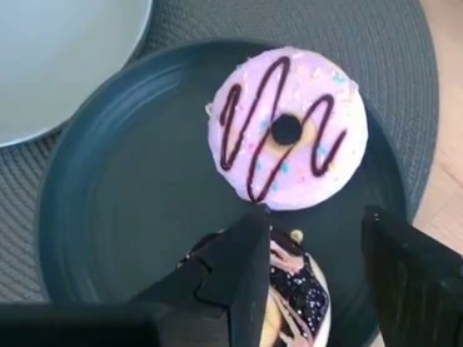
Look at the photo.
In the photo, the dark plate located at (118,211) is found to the left of the gripper.
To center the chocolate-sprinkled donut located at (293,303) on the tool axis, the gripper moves 0.4 centimetres left and 7.1 centimetres down.
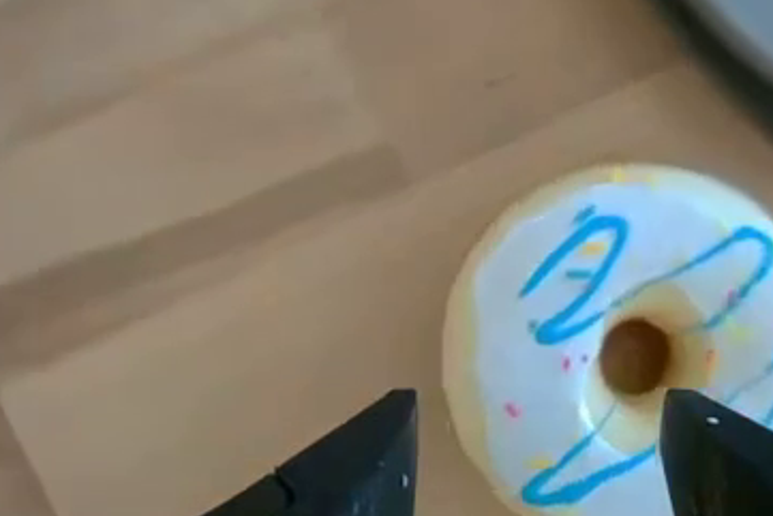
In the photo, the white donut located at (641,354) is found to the right of the gripper.
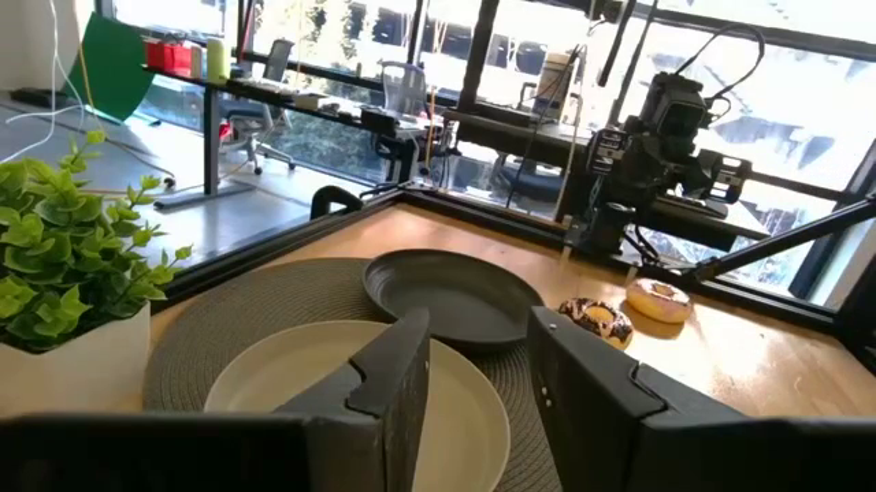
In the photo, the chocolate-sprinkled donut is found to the right of the gripper.
